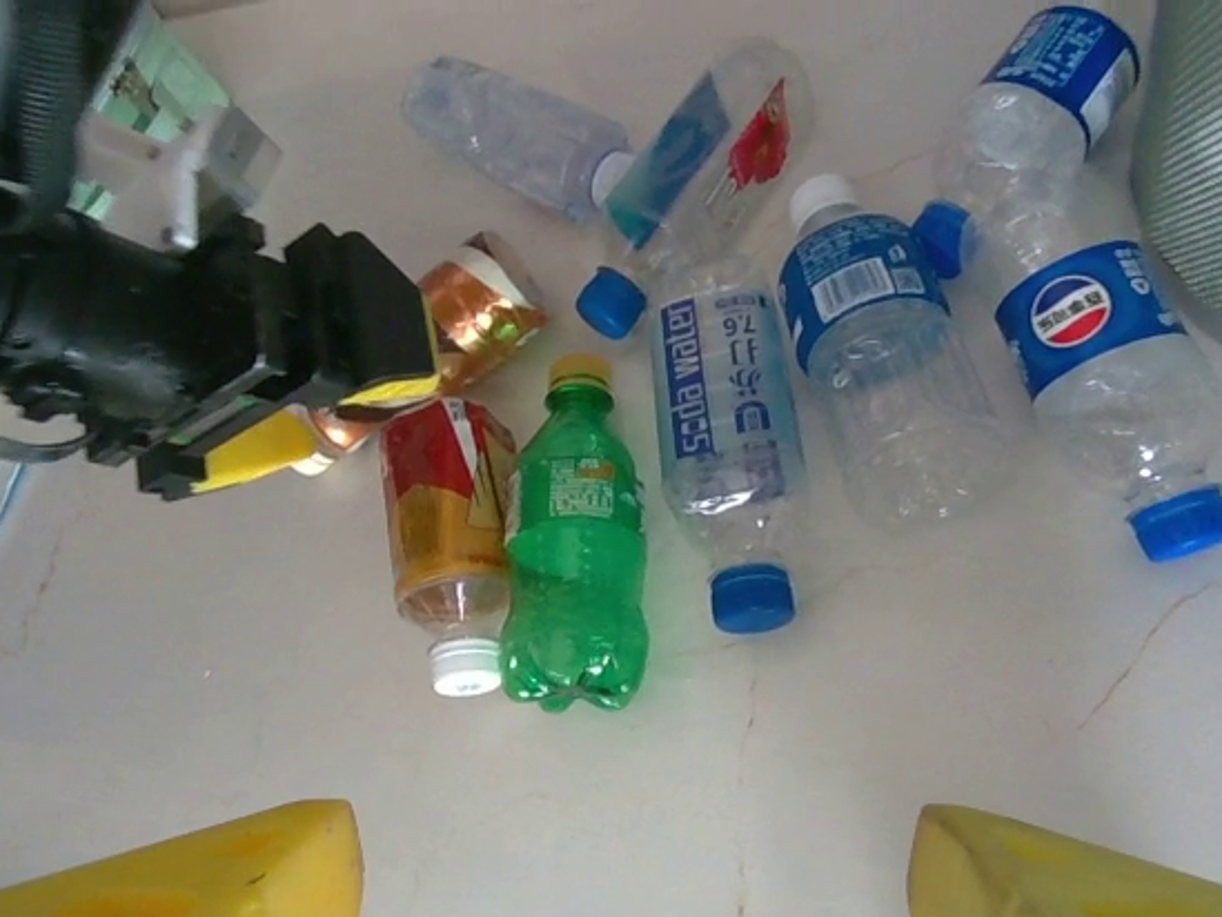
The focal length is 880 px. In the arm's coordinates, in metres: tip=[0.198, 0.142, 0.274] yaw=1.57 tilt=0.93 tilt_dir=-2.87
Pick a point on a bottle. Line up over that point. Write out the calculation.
Bottle: at (575, 633)
Where the gripper would land: (872, 896)
Offset right in the image ≈ -0.099 m
Offset up in the image ≈ 0.095 m
Image right, in the arm's axes = (cos(yaw), sin(yaw)) = (cos(1.57), sin(1.57)) = (0.001, 1.000)
Image up, in the arm's axes = (-sin(yaw), cos(yaw)) = (-1.000, 0.001)
Move = offset right × image right + offset up × image up = -0.099 × (0.001, 1.000) + 0.095 × (-1.000, 0.001) = (-0.095, -0.099) m
New position = tip + move = (0.198, 0.142) + (-0.095, -0.099) = (0.103, 0.043) m
Length of the move = √((-0.095)² + (-0.099)²) = 0.137 m
Lined up before moving (within 0.02 m)? 0.137 ≥ 0.02, so no
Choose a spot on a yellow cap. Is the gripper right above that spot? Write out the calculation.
Yellow cap: at (579, 368)
Where the gripper would land: (872, 896)
Offset right in the image ≈ -0.104 m
Offset up in the image ≈ 0.225 m
Image right, in the arm's axes = (cos(yaw), sin(yaw)) = (cos(1.57), sin(1.57)) = (0.001, 1.000)
Image up, in the arm's axes = (-sin(yaw), cos(yaw)) = (-1.000, 0.001)
Move = offset right × image right + offset up × image up = -0.104 × (0.001, 1.000) + 0.225 × (-1.000, 0.001) = (-0.225, -0.104) m
New position = tip + move = (0.198, 0.142) + (-0.225, -0.104) = (-0.027, 0.038) m
Length of the move = √((-0.225)² + (-0.104)²) = 0.248 m
Lined up (within 0.02 m)? 0.248 ≥ 0.02, so no
